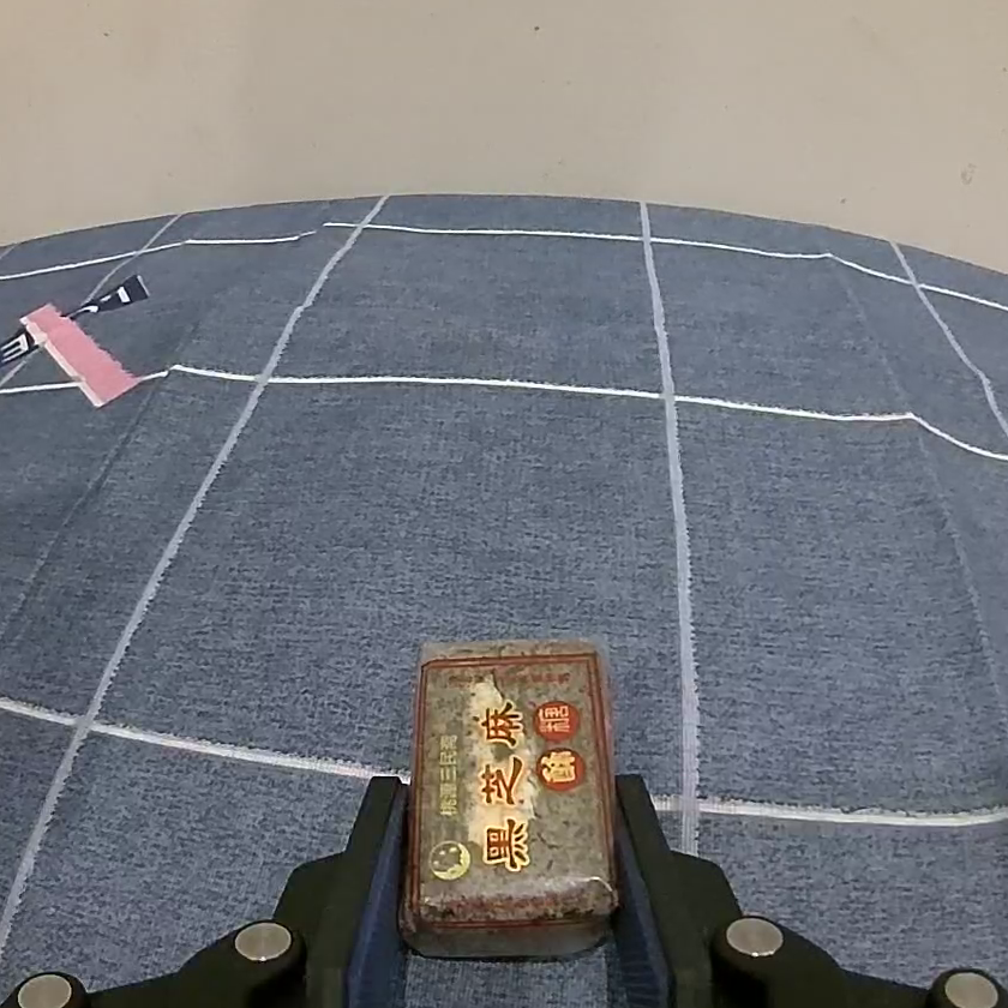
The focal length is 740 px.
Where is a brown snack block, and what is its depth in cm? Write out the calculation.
Location: (509, 828)
Endpoints: (412, 799), (611, 799)
Size in the image = 611 - 412 = 199 px
Real size ≈ 3.0 cm
Depth = focal length · real size / size in the image = 740 · 3.0 / 199 = 11.2 cm
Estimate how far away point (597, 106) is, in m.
0.280
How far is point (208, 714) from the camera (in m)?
0.142
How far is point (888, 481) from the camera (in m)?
0.184
